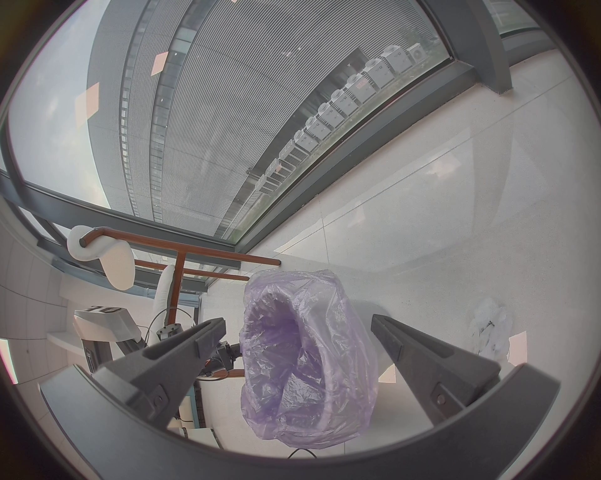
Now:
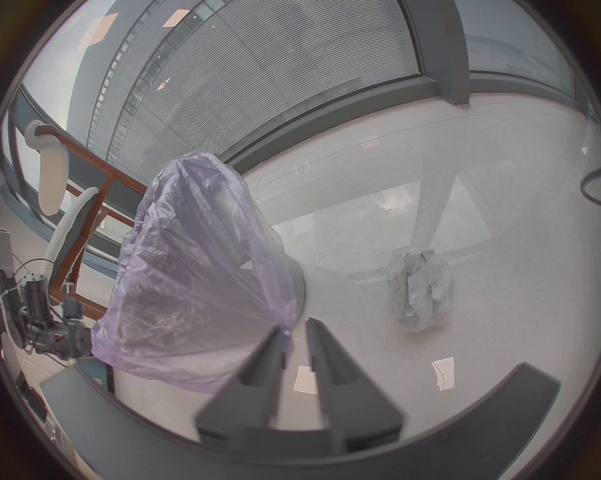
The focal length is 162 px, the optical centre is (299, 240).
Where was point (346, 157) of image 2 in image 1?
[410, 188]
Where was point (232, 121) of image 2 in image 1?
[275, 161]
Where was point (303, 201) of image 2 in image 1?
[379, 245]
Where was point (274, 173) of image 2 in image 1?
[335, 209]
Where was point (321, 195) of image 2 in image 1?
[396, 238]
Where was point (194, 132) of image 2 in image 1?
[240, 180]
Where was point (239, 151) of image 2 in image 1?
[289, 186]
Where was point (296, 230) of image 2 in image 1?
[378, 276]
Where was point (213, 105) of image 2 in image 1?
[250, 153]
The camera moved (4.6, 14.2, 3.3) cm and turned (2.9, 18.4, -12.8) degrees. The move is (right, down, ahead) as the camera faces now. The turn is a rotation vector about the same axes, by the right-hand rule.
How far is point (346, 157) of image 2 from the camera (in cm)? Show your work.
Same point in image 1: (410, 188)
Lens distortion: too large to triangulate
Estimated depth ≈ 34.7 cm
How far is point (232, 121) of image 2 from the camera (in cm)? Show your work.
Same point in image 1: (275, 161)
Lens distortion: too large to triangulate
Estimated depth ≈ 47.4 cm
